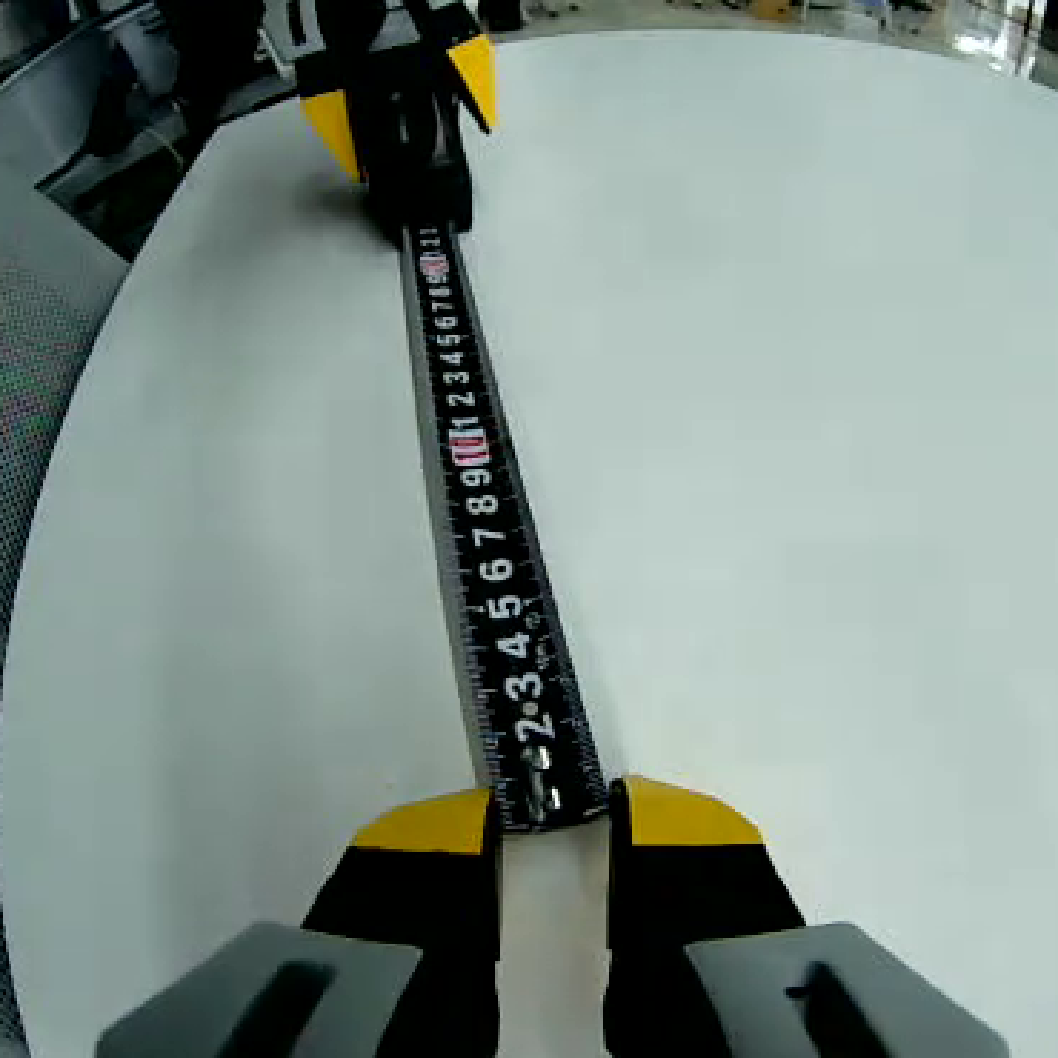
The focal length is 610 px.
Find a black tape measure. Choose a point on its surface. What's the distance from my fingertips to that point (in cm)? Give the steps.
Where the fingertips would meet: at (575, 765), depth: about 12.5 cm
Black tape measure: at (524, 701), depth: about 12.8 cm
Ahead = object depth - fingertip depth = 12.8 - 12.5 = 0.3 cm
Right of the fingertips: about -1.1 cm
Down from the fingertips: about -1.5 cm
Straight-line distance = sqrt(ahead^2 + right^2 + down^2) = sqrt(0.3^2 + (-1.1)^2 + (-1.5)^2) = 1.9 cm
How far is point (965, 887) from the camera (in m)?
0.098
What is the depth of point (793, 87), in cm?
34.9
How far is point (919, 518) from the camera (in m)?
0.155
